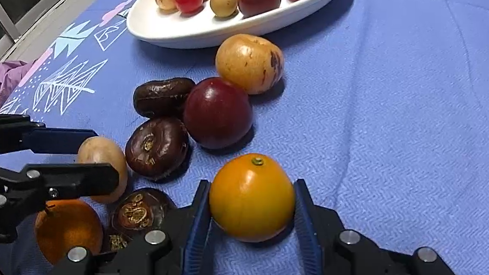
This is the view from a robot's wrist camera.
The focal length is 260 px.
How wide does the orange at (x=251, y=192) measure?

3.5 cm.

Depth-wise, which is further back, the white plate at (x=292, y=12) or the orange at (x=251, y=192)?

The white plate.

